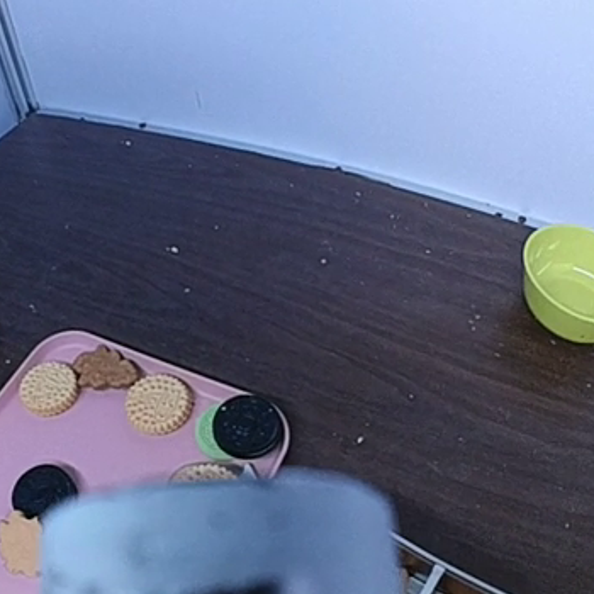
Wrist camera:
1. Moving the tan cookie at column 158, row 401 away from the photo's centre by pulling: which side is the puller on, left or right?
left
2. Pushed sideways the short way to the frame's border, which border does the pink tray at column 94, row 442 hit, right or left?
left
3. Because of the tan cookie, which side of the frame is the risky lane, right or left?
left
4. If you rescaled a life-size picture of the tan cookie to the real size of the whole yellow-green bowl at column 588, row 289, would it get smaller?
no
